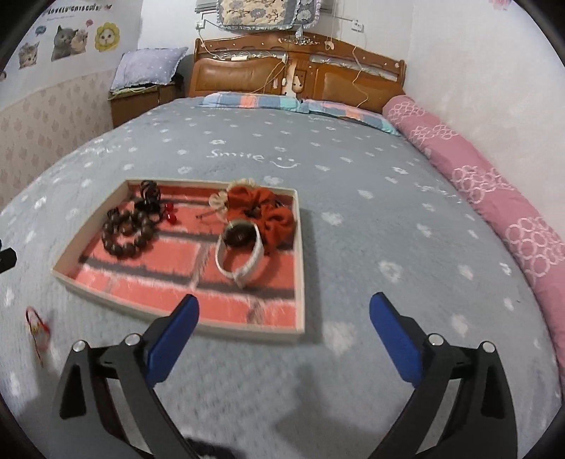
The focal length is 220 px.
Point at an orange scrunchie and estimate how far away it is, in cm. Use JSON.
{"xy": [275, 222], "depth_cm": 28.7}
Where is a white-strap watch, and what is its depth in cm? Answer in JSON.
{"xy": [238, 233], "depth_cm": 26.8}
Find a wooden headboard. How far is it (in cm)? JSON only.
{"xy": [269, 63], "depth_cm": 132.6}
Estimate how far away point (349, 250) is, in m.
0.313
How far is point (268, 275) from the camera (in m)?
0.259
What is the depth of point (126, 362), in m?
0.049
